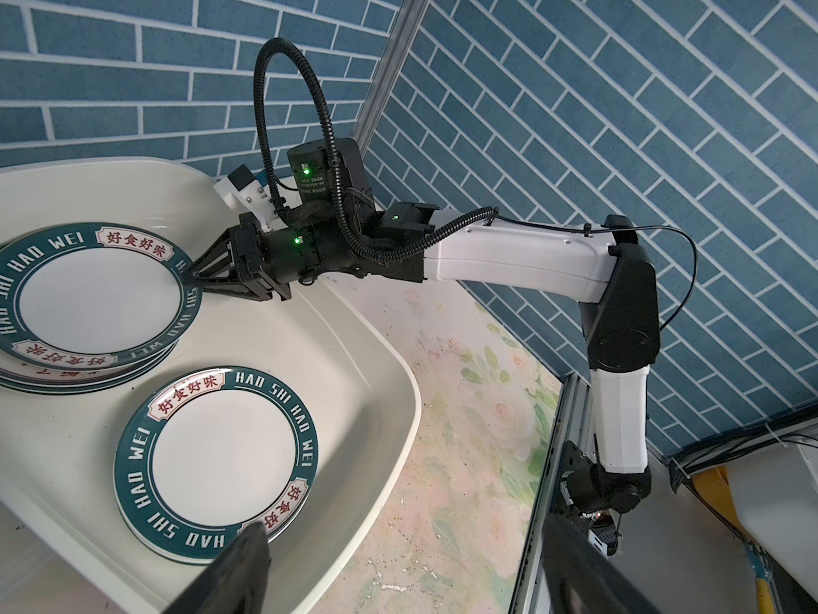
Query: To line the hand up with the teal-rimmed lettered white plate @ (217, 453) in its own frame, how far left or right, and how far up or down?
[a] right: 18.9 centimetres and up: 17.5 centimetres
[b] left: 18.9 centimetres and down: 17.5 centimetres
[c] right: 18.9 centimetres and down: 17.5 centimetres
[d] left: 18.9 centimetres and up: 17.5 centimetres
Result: [b] left: 18.9 centimetres and down: 17.5 centimetres
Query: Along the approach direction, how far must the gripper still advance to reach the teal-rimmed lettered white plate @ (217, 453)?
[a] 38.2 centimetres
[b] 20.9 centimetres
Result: [b] 20.9 centimetres
